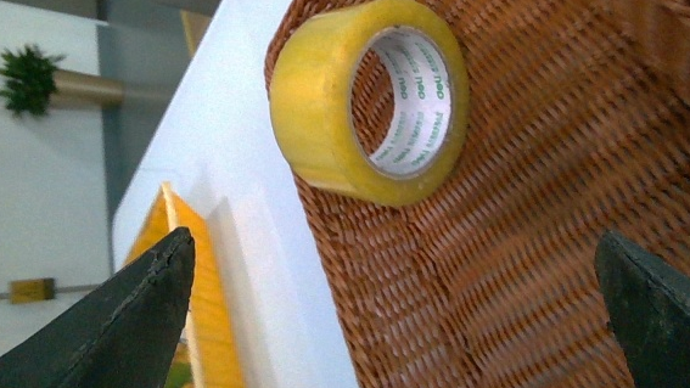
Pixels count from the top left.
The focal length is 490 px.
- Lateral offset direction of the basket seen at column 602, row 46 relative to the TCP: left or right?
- right
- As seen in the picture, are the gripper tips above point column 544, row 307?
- yes
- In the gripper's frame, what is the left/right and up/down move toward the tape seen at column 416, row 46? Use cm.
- right 2.7cm, down 2.7cm
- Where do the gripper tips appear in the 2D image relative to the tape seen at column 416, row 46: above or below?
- below
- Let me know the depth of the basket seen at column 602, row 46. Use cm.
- 23.6cm
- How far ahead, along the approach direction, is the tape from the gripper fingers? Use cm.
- 19.2cm
